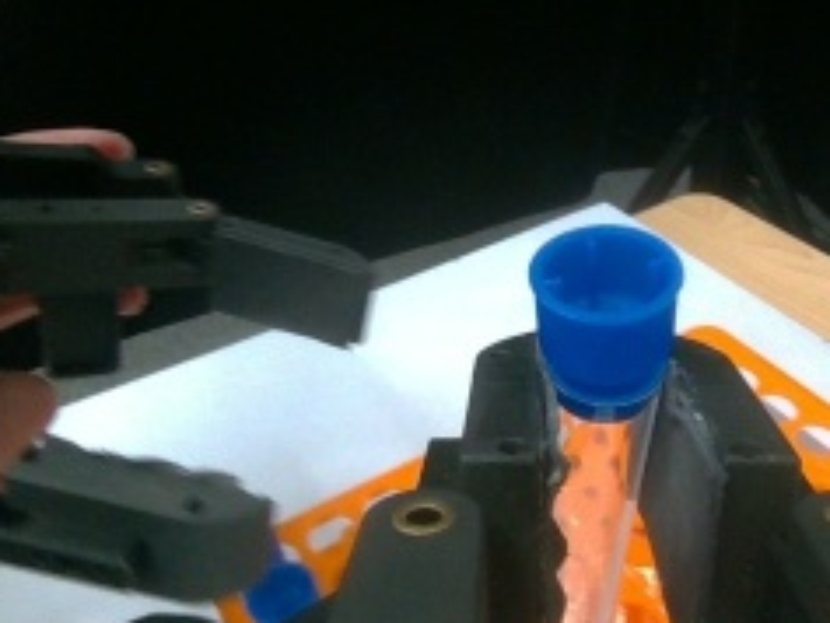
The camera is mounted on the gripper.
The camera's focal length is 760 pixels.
- How big is the blue cap at pixel <607, 267> along its longest side?
- 1.9 cm.
- Can I get the width of the blue cap at pixel <607, 267>?
- 1.3 cm.
- How far away does the blue cap at pixel <607, 267> sit from the point where this was shot?
- 7.2 cm.
